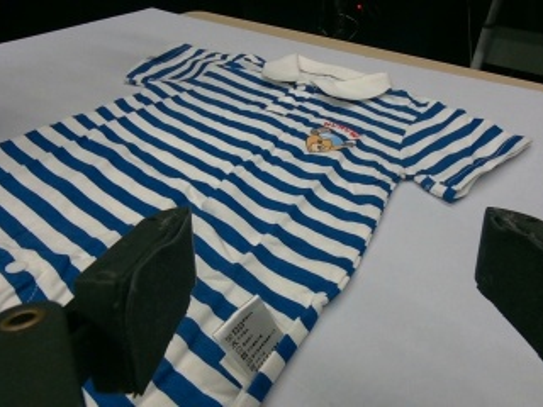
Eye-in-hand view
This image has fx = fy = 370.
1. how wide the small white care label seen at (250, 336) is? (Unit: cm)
2.5 cm
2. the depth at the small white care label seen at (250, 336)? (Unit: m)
0.152 m
